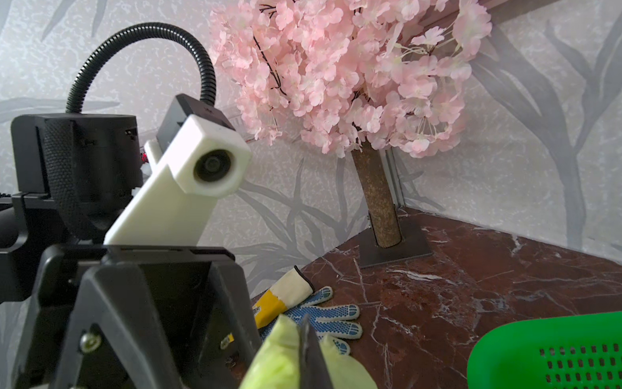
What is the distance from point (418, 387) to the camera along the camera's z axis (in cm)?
34.4

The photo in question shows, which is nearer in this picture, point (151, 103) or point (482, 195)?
point (151, 103)

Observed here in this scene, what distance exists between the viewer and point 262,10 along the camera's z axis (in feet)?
1.451

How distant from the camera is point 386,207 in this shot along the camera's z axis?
0.579 metres

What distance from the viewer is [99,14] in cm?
47.8

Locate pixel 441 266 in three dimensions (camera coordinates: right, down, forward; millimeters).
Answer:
(237, 122, 514)

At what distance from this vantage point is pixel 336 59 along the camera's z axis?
1.304ft

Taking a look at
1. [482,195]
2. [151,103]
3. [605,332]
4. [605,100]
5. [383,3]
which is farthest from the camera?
[482,195]

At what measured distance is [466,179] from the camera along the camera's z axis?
0.607m

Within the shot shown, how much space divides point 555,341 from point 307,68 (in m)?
0.427

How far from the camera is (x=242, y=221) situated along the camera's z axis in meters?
0.654

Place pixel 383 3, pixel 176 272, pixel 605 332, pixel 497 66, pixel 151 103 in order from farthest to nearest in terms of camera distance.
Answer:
pixel 151 103, pixel 497 66, pixel 383 3, pixel 605 332, pixel 176 272

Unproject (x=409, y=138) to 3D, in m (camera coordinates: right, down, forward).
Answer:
(0.145, -0.079, 0.407)

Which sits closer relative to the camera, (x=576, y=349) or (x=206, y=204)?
(x=206, y=204)

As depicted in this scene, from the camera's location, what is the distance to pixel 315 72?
0.421m

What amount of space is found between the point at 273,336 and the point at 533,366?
29.1cm

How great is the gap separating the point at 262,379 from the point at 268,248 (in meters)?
0.636

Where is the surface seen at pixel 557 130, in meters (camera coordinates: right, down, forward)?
(0.381, -0.094, 0.436)

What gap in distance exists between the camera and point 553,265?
44.1 centimetres

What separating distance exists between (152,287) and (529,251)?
1.862 ft

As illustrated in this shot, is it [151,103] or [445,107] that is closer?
[445,107]

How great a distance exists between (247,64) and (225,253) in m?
0.357

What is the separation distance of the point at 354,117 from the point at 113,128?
37.4cm
